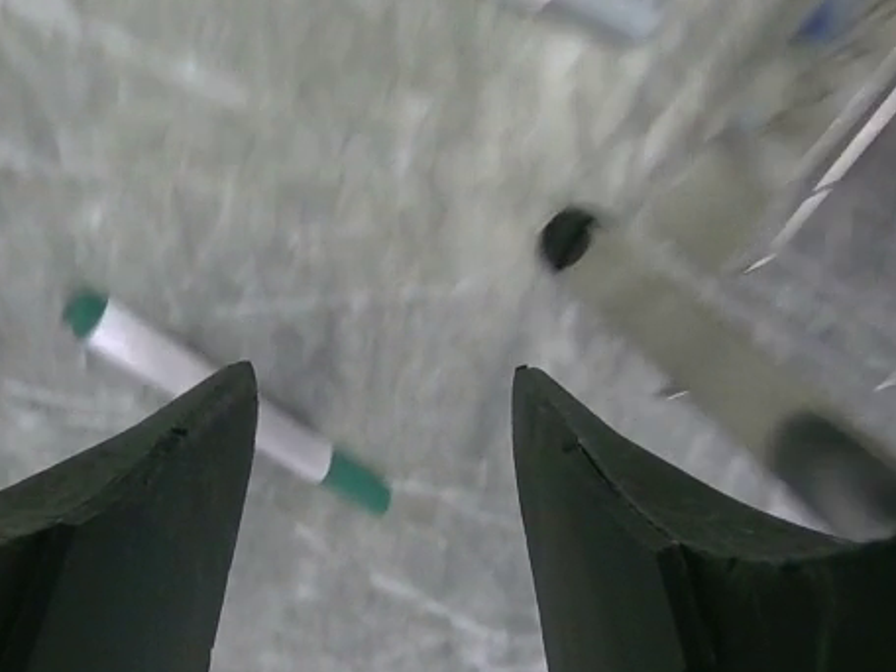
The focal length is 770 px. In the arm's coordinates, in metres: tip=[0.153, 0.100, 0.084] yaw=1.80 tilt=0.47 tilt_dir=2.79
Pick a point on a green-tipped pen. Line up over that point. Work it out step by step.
Green-tipped pen: at (146, 354)
Where the gripper would land: (316, 230)
Error right in the image: about -0.050 m
Error up in the image: about -0.027 m
Image right, in the arm's axes = (cos(yaw), sin(yaw)) = (cos(1.80), sin(1.80)) = (-0.227, 0.974)
Image up, in the arm's axes = (-sin(yaw), cos(yaw)) = (-0.974, -0.227)
Move = error right * image right + error up * image up = -0.050 * (-0.227, 0.974) + (-0.027) * (-0.974, -0.227) = (0.038, -0.043) m
New position = tip + move = (0.153, 0.100) + (0.038, -0.043) = (0.191, 0.057) m
Length of the move = sqrt(0.038^2 + (-0.043)^2) = 0.057 m
Lined up to begin with (within 0.02 m)? 0.057 >= 0.02, so no
